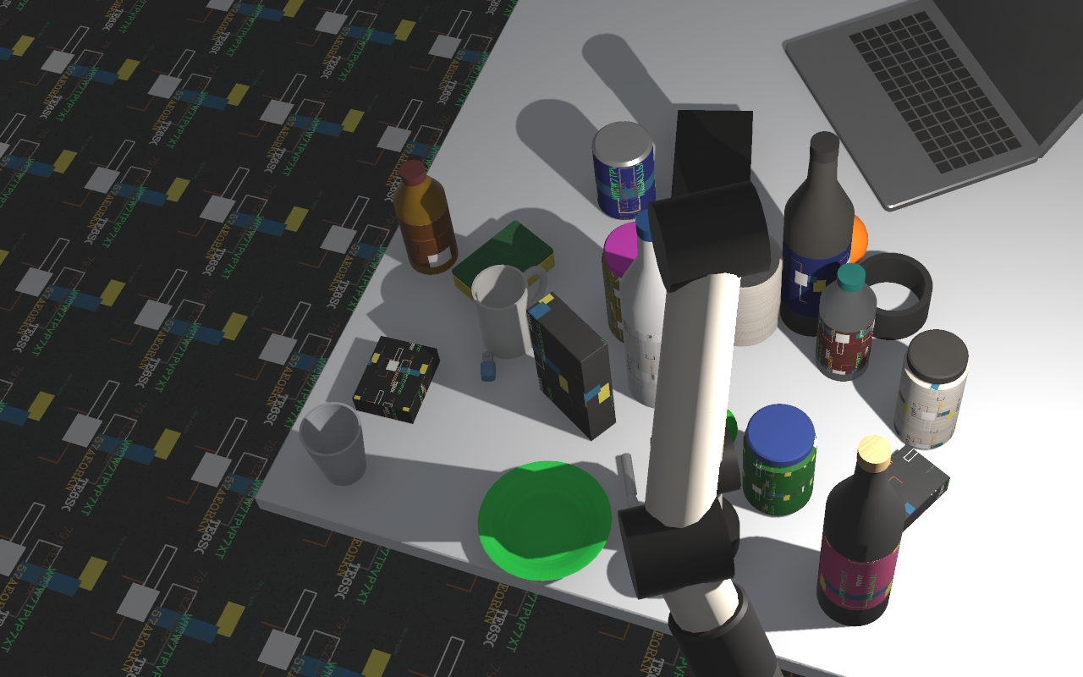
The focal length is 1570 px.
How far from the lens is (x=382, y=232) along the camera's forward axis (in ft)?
10.039

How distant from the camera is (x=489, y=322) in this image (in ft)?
5.976

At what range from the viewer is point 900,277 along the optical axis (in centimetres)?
187.2

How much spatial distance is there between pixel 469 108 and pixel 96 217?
1.311m

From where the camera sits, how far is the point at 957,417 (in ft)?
5.674

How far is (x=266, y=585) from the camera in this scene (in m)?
2.649

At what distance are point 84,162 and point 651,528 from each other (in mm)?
2346

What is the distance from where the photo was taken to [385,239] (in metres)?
3.048

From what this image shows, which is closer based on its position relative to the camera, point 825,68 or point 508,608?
point 825,68

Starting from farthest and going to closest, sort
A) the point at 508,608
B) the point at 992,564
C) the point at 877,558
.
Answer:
1. the point at 508,608
2. the point at 992,564
3. the point at 877,558

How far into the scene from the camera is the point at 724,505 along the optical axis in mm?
1699

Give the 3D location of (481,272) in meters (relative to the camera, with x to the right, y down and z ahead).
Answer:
(-0.069, -0.076, 1.828)

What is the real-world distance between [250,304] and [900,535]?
174.7 centimetres

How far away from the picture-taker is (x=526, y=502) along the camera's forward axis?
176.0cm

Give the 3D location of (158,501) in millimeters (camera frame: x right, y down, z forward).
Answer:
(-673, 286, 2763)

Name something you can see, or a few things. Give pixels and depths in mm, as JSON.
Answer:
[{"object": "bottle", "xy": [845, 325], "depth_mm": 1723}]

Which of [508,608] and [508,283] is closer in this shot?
[508,283]

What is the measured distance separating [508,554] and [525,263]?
38.2 cm
